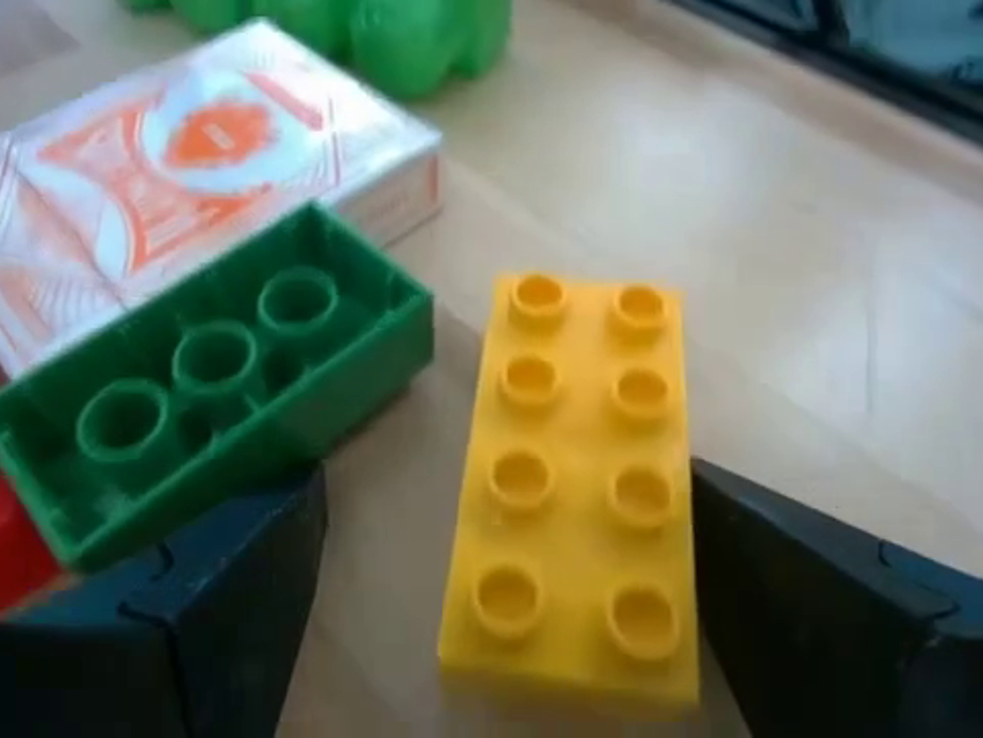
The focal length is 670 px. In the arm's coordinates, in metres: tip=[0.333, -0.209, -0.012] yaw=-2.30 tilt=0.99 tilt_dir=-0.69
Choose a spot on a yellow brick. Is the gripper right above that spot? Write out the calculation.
Yellow brick: at (572, 476)
Going straight down, the gripper lands at: (508, 491)
Gap right in the picture ≈ 0.009 m
Gap up in the picture ≈ -0.007 m (measured parallel to the ground, though from here the point appears above the landing spot)
Picture right, in the arm's axes = (cos(yaw), sin(yaw)) = (cos(-2.30), sin(-2.30)) = (-0.666, -0.746)
Picture up, in the arm's axes = (-sin(yaw), cos(yaw)) = (0.746, -0.666)
Move = gap right * picture right + gap up * picture up = 0.009 * (-0.666, -0.746) + (-0.007) * (0.746, -0.666) = (-0.011, -0.002) m
New position = tip + move = (0.333, -0.209) + (-0.011, -0.002) = (0.322, -0.211) m
Length of the move = sqrt((-0.011)^2 + (-0.002)^2) = 0.011 m
Lined up (within 0.02 m)? 0.011 < 0.02, so yes
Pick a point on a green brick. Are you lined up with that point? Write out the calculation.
Green brick: at (207, 380)
Going straight down, the gripper lands at: (508, 491)
Gap right in the picture ≈ -0.045 m
Gap up in the picture ≈ 0.010 m
Picture right, in the arm's axes = (cos(yaw), sin(yaw)) = (cos(-2.30), sin(-2.30)) = (-0.666, -0.746)
Picture up, in the arm's axes = (-sin(yaw), cos(yaw)) = (0.746, -0.666)
Move = gap right * picture right + gap up * picture up = -0.045 * (-0.666, -0.746) + 0.010 * (0.746, -0.666) = (0.037, 0.027) m
New position = tip + move = (0.333, -0.209) + (0.037, 0.027) = (0.370, -0.182) m
Length of the move = sqrt(0.037^2 + 0.027^2) = 0.046 m
Lined up (within 0.02 m)? 0.046 >= 0.02, so no
